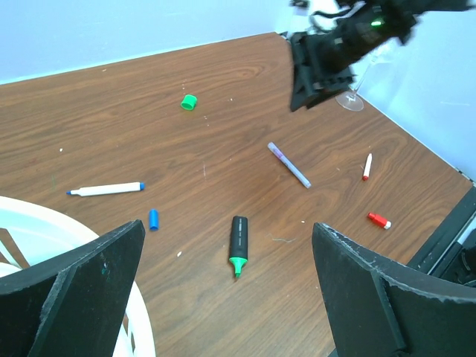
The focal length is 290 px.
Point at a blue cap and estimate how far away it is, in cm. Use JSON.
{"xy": [152, 215], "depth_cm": 43.6}
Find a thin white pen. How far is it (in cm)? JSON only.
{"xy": [271, 146], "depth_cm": 58.2}
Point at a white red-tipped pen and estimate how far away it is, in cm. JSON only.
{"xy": [369, 158], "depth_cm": 63.2}
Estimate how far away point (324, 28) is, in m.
0.435
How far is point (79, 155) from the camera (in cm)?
48.3
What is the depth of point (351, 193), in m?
0.563
